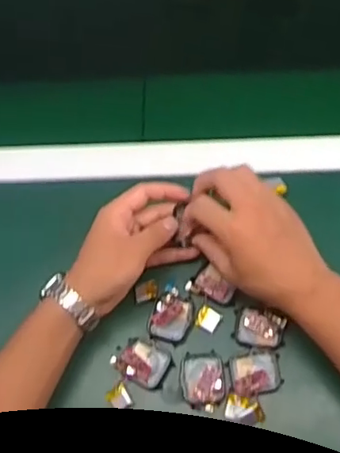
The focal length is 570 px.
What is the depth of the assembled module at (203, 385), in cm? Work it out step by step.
Opposite edges: (206, 352), (206, 411)
Real size ≈ 5.3 cm
Apparent size = 411 - 352 = 59 px
Depth = focal length · real size / apparent size = 570 · 5.3 / 59 = 51.2 cm
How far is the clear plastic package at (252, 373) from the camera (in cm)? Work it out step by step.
Opposite edges: (230, 374), (280, 374)
Real size ≈ 4.5 cm
Apparent size = 280 - 230 = 50 px
Depth = focal length · real size / apparent size = 570 · 4.5 / 50 = 51.3 cm
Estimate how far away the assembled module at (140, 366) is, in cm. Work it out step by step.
Opposite edges: (112, 355), (161, 382)
Real size ≈ 5.1 cm
Apparent size = √((161 - 112)² + (382 - 355)²) = 56 px
Depth = focal length · real size / apparent size = 570 · 5.1 / 56 = 51.9 cm
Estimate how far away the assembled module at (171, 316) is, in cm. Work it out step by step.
Opposite edges: (178, 291), (159, 339)
Real size ≈ 4.9 cm
Apparent size = √((178 - 159)² + (339 - 291)²) = 52 px
Depth = focal length · real size / apparent size = 570 · 4.9 / 52 = 53.7 cm
